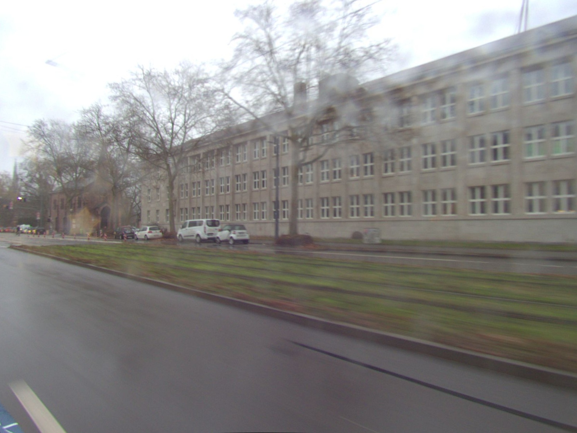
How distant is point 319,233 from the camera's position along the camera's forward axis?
34.6 meters

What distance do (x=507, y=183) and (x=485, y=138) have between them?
11.1 ft

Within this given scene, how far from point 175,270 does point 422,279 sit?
639cm

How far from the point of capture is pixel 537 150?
23.8 meters

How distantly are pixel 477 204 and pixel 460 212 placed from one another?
6140mm

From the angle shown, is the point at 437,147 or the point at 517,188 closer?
the point at 517,188

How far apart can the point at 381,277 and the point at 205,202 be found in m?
42.0

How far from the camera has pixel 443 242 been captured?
27.0 m

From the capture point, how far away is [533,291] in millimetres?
7273

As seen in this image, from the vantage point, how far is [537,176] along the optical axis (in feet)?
77.3

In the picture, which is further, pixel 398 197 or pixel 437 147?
pixel 398 197

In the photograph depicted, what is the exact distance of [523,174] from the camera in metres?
24.0

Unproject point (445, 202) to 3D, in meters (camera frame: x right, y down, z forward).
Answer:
(11.58, -1.03, 27.40)

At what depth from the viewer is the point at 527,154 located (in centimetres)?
2414

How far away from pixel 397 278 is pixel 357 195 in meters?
24.2

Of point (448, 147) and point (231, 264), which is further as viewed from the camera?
point (448, 147)

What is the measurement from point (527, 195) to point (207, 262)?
71.2 feet

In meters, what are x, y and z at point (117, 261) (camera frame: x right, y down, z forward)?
(-6.24, 1.57, 12.70)

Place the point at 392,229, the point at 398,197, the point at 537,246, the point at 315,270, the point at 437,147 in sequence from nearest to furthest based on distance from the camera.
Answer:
the point at 315,270 < the point at 537,246 < the point at 437,147 < the point at 392,229 < the point at 398,197

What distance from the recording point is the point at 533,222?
23380 mm

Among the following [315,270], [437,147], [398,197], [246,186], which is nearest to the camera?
[315,270]

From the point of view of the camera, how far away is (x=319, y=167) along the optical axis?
116 feet

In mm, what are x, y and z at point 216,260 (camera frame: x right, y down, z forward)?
(-2636, 1555, 12955)
